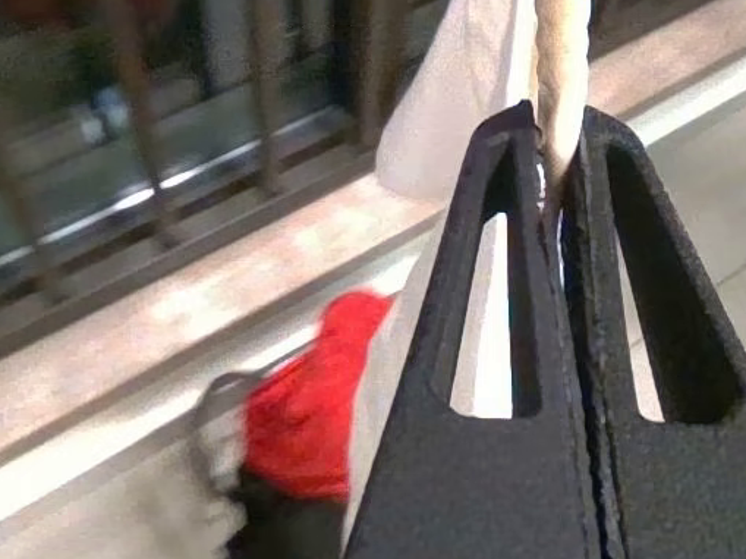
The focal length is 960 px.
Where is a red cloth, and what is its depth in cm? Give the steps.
Location: (299, 407)
Endpoints: (286, 493), (328, 307)
Apparent size = √((328 - 286)² + (493 - 307)²) = 191 px
Real size ≈ 19.1 cm
Depth = focal length · real size / apparent size = 960 · 19.1 / 191 = 96.0 cm
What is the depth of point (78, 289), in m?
1.062
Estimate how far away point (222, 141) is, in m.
1.091
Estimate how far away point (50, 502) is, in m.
1.168
